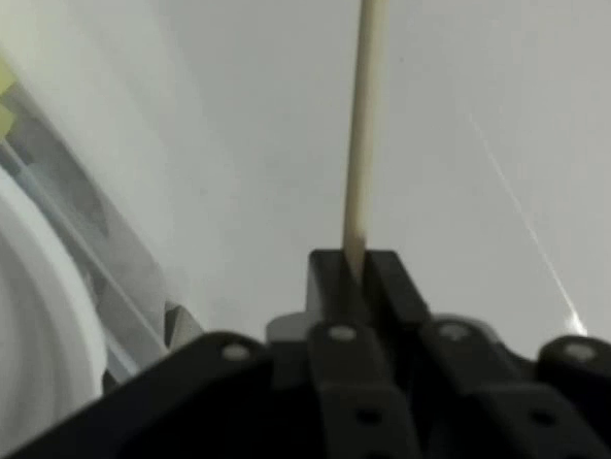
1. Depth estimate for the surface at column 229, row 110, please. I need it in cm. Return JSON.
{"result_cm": 31.5}
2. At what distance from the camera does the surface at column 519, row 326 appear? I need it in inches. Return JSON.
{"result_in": 14.4}
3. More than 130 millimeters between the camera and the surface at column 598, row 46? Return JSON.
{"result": true}
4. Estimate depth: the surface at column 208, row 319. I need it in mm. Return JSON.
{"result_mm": 364}
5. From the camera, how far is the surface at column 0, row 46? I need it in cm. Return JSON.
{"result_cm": 30.0}
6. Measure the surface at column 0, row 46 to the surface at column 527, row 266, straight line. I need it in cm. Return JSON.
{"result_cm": 24.6}
